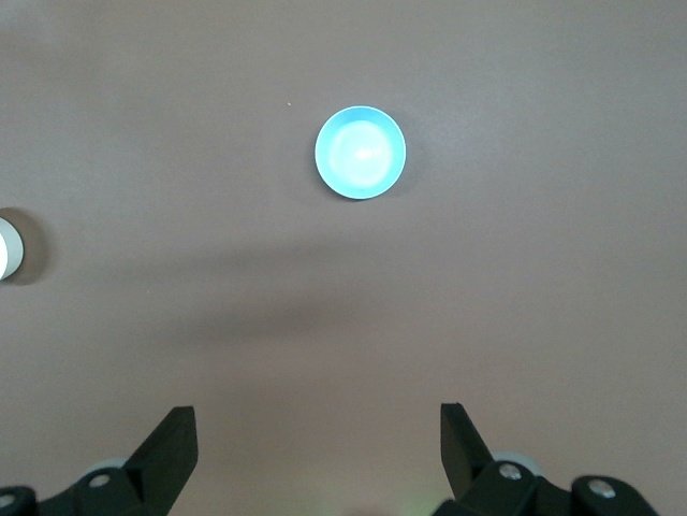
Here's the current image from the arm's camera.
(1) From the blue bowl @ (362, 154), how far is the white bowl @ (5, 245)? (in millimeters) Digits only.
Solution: 526
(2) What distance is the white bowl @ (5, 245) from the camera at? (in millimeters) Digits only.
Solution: 589
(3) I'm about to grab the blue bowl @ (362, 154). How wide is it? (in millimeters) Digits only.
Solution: 126
